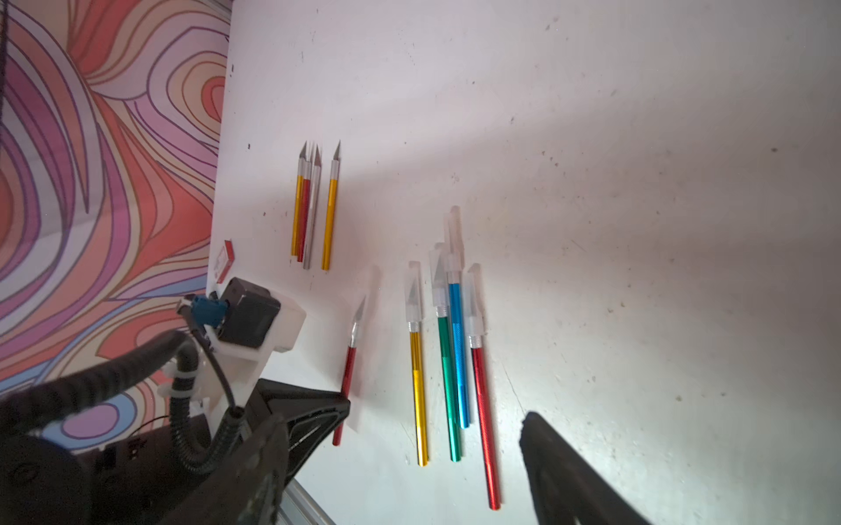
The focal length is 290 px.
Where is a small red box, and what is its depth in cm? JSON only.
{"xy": [226, 256], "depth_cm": 50.5}
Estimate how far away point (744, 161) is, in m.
0.131
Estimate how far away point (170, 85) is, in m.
0.580
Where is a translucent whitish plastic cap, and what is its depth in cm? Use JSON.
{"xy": [474, 325], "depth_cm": 20.2}
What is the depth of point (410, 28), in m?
0.271
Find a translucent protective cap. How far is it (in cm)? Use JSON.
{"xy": [413, 274], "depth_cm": 24.9}
